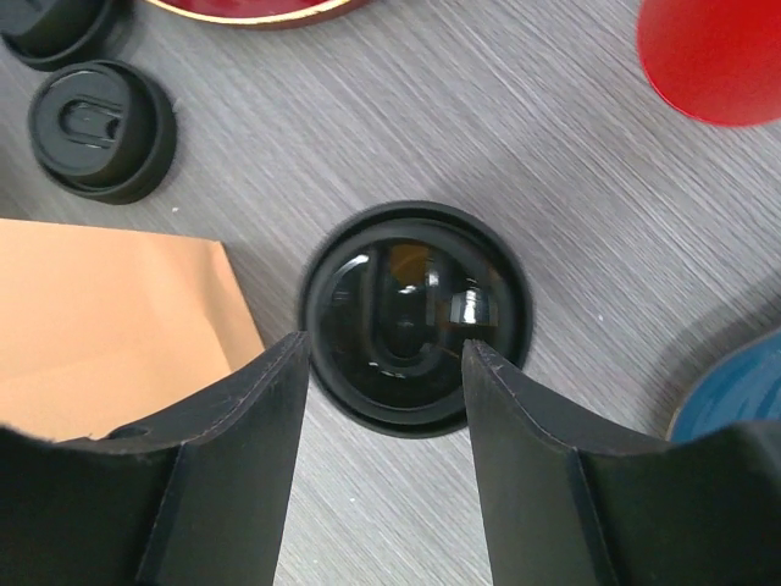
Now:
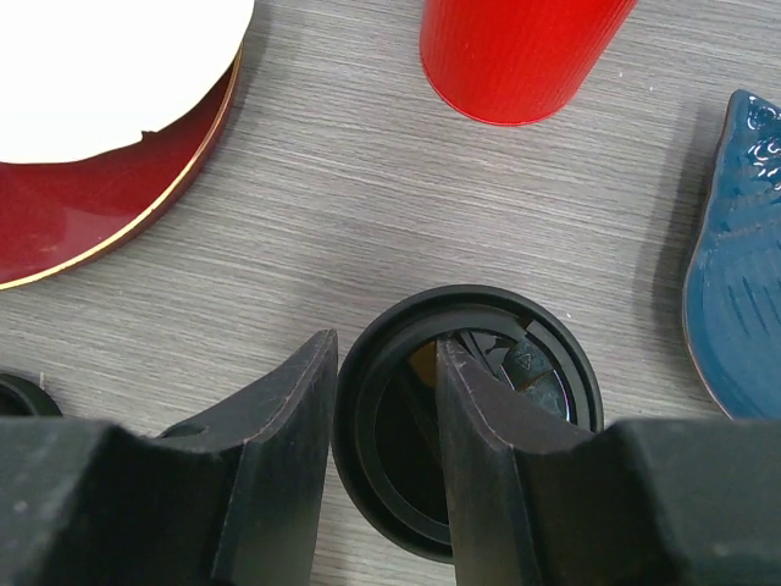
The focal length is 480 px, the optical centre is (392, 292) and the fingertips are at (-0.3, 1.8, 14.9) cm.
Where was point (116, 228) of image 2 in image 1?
[285, 10]
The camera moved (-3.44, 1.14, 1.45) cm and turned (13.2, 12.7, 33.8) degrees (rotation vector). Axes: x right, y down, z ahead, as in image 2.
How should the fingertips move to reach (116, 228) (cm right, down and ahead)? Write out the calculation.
In image 1: (285, 10)
Lens distortion: small
With the camera's turn undone = (285, 10) rotated by (-13.2, -12.7, -33.8) degrees = (70, 252)
Parallax in x = 70 - 116 = -46 px
Pixels from centre = 70 - 392 = -322 px
Depth = (focal length × move right - pixels from centre × move ahead) / parallax = (480 × (-3.44) - (-322) × 1.45) / (-46) = (-1651.2 - (-466.9)) / (-46) = -1184.3 / (-46) = 25.7 cm
Right of the camera ≈ -15.0 cm
Down from the camera ≈ -3.4 cm
Offset = (right, down, depth) - fingertips = (-15.0, -3.4, 25.7) - (-0.3, 1.8, 14.9) = (-14.7, -5.2, 10.8) cm
If I closed now, would that point be between the fingertips? no
